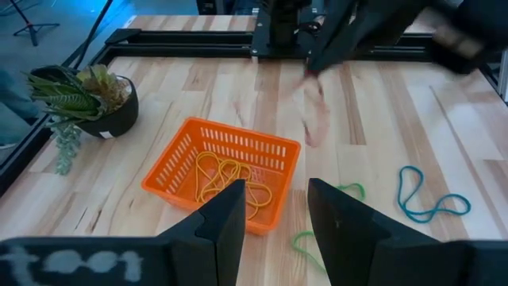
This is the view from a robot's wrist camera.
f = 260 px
Operator: So in this shot, is the small potted plant seen at (89, 96) right or left of the orange bin seen at (268, 152)?
Robot: left
Operator: In this photo, which way must the orange bin seen at (268, 152) travel vertically to reach the small potted plant seen at (89, 96): up or down?
Robot: up
